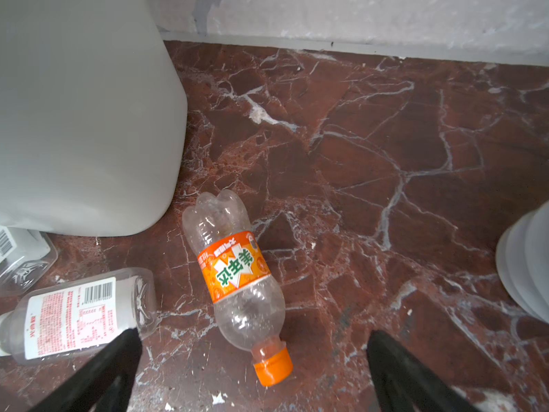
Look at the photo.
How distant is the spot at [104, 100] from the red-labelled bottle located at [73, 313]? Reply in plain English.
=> I'd say 17.9 cm.
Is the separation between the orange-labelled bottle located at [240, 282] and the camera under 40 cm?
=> yes
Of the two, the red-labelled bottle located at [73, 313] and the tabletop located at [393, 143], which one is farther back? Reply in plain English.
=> Looks like the tabletop.
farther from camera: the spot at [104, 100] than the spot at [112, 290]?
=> no
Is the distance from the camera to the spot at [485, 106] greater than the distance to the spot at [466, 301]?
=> yes
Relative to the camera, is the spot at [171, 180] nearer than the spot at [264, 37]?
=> yes
